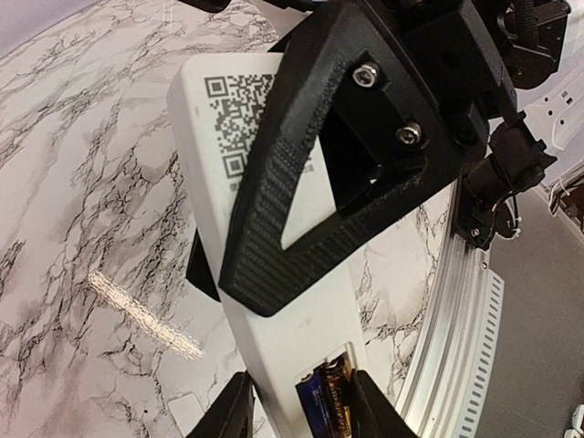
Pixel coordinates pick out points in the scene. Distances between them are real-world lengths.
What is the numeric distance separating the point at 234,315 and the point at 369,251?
26.2 cm

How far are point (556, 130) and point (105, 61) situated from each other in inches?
22.88

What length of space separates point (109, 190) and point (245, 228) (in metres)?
0.264

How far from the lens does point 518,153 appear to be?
30.5 cm

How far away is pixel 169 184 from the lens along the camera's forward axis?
0.285 metres

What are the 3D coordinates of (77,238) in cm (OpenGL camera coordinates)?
(-20.1, -1.2, -23.2)

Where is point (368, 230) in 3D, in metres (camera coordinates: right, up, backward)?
(0.019, -0.001, -0.081)

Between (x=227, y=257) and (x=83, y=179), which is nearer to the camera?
(x=227, y=257)

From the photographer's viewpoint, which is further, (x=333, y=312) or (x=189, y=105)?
(x=333, y=312)

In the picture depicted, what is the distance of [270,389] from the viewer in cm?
7.7

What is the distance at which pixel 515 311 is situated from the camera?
0.351 metres

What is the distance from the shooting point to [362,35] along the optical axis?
0.066m

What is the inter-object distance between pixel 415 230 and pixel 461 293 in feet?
0.321

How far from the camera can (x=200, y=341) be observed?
0.232 m

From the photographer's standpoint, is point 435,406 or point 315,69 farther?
point 435,406

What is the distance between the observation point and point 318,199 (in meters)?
0.081

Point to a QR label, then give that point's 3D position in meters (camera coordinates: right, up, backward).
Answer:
(239, 119), at (-0.014, 0.025, -0.069)

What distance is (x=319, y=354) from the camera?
0.083 metres
